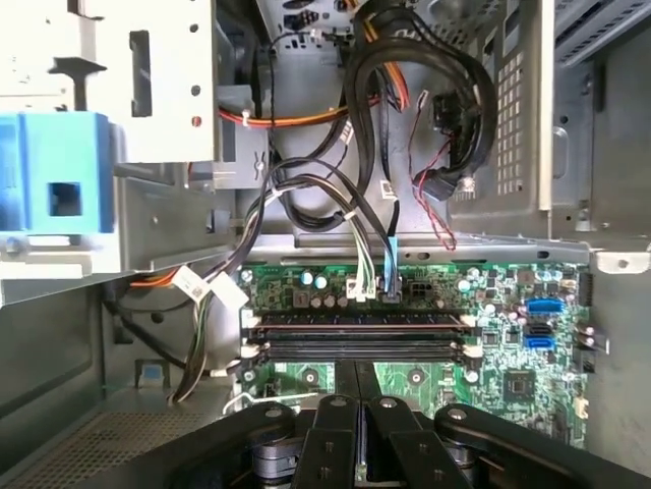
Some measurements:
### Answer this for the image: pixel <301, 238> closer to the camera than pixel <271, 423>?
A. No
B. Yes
A

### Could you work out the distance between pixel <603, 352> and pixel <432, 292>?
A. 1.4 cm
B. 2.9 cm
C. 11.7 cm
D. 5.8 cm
C

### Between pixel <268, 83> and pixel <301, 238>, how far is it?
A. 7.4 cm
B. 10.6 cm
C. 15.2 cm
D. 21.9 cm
B

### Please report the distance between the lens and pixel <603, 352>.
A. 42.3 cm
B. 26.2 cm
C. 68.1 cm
B

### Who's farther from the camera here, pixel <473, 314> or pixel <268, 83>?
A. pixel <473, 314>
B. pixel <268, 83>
A

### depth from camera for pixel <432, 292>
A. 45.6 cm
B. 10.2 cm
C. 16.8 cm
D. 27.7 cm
D

